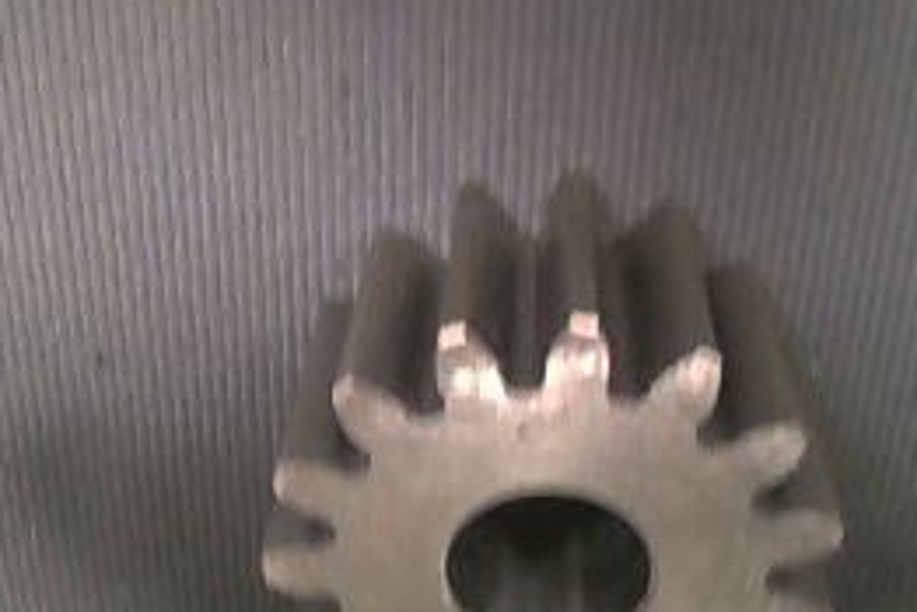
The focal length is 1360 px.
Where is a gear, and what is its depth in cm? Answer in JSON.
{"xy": [551, 484], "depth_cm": 9.4}
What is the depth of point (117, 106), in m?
0.109
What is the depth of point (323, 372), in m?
0.108
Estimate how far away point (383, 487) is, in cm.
9.5
